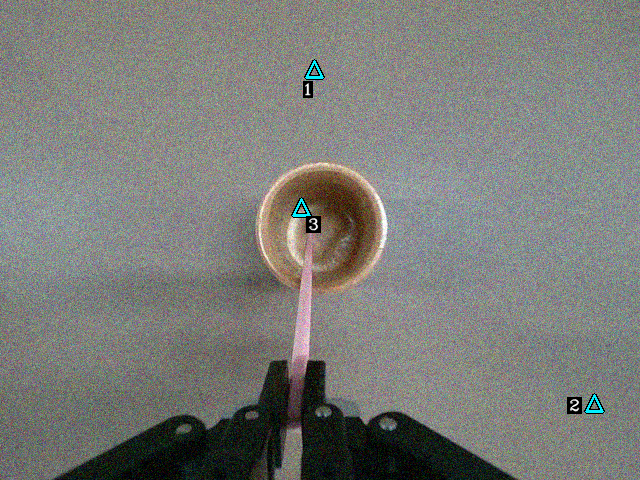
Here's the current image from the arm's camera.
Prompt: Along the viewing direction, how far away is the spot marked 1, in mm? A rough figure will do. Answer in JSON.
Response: {"answer_mm": 358}

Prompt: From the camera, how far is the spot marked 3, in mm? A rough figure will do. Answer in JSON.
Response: {"answer_mm": 288}

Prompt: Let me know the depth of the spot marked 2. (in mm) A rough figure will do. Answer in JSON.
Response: {"answer_mm": 350}

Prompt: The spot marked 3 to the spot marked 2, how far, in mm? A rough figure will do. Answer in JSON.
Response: {"answer_mm": 322}

